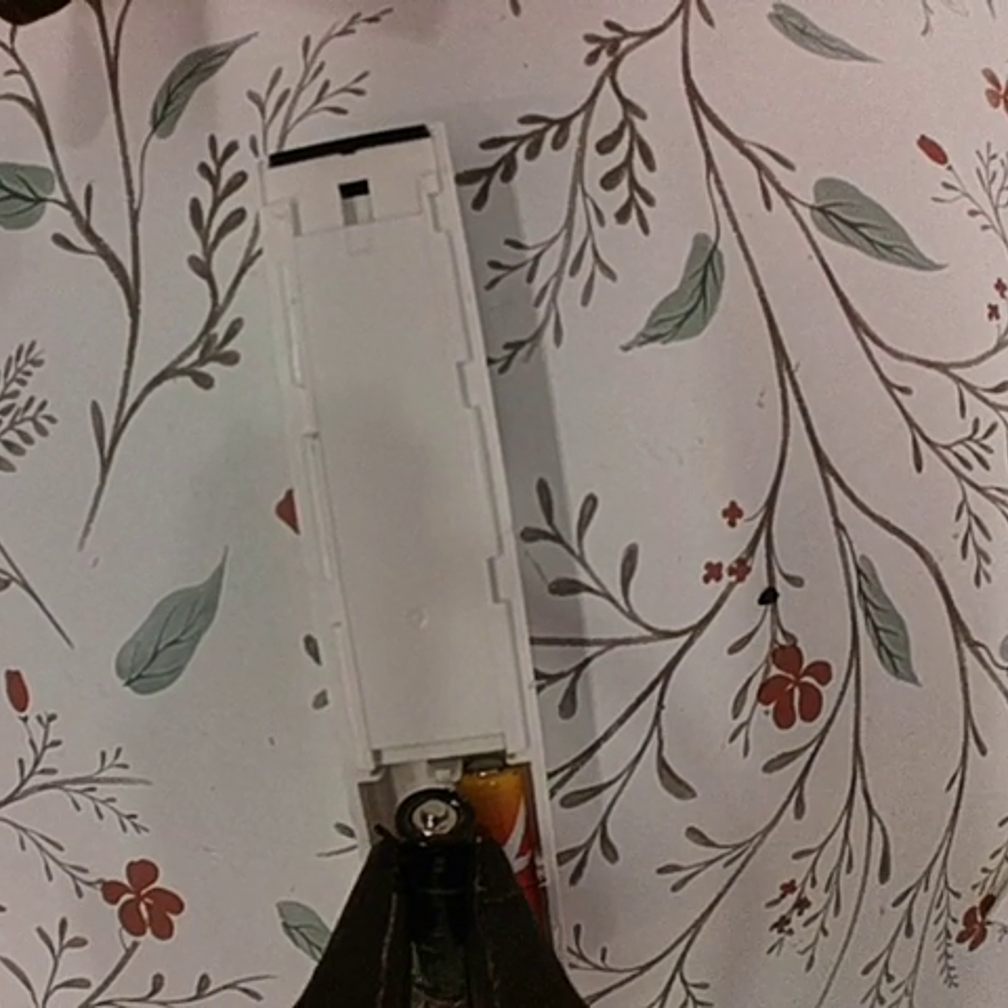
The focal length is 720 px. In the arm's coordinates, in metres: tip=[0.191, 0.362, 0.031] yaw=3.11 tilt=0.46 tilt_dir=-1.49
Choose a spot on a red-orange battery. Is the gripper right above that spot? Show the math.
Red-orange battery: at (500, 813)
Where the gripper would land: (435, 866)
Gap right in the picture ≈ 0.010 m
Gap up in the picture ≈ 0.008 m
Picture right, in the arm's axes = (cos(yaw), sin(yaw)) = (cos(3.11), sin(3.11)) = (-1.000, 0.032)
Picture up, in the arm's axes = (-sin(yaw), cos(yaw)) = (-0.032, -1.000)
Move = gap right × picture right + gap up × picture up = 0.010 × (-1.000, 0.032) + 0.008 × (-0.032, -1.000) = (-0.010, -0.008) m
Target = tip + move = (0.191, 0.362) + (-0.010, -0.008) = (0.181, 0.354) m
Length of the move = √((-0.010)² + (-0.008)²) = 0.013 m
Lined up (within 0.02 m)? 0.013 < 0.02, so yes
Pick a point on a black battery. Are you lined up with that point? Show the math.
Black battery: at (431, 813)
Where the gripper would land: (435, 866)
Gap right in the picture ≈ 0.000 m
Gap up in the picture ≈ 0.011 m
Picture right, in the arm's axes = (cos(yaw), sin(yaw)) = (cos(3.11), sin(3.11)) = (-1.000, 0.032)
Picture up, in the arm's axes = (-sin(yaw), cos(yaw)) = (-0.032, -1.000)
Move = gap right × picture right + gap up × picture up = 0.000 × (-1.000, 0.032) + 0.011 × (-0.032, -1.000) = (0.000, -0.011) m
Target = tip + move = (0.191, 0.362) + (0.000, -0.011) = (0.191, 0.351) m
Length of the move = √(0.000² + (-0.011)²) = 0.011 m
Lined up (within 0.02 m)? 0.011 < 0.02, so yes
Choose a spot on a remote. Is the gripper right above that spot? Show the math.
Remote: at (406, 463)
Where the gripper would land: (435, 866)
Gap right in the picture ≈ -0.003 m
Gap up in the picture ≈ 0.057 m
Picture right, in the arm's axes = (cos(yaw), sin(yaw)) = (cos(3.11), sin(3.11)) = (-1.000, 0.032)
Picture up, in the arm's axes = (-sin(yaw), cos(yaw)) = (-0.032, -1.000)
Move = gap right × picture right + gap up × picture up = -0.003 × (-1.000, 0.032) + 0.057 × (-0.032, -1.000) = (0.001, -0.057) m
Target = tip + move = (0.191, 0.362) + (0.001, -0.057) = (0.192, 0.305) m
Length of the move = √(0.001² + (-0.057)²) = 0.057 m
Lined up (within 0.02 m)? 0.057 ≥ 0.02, so no
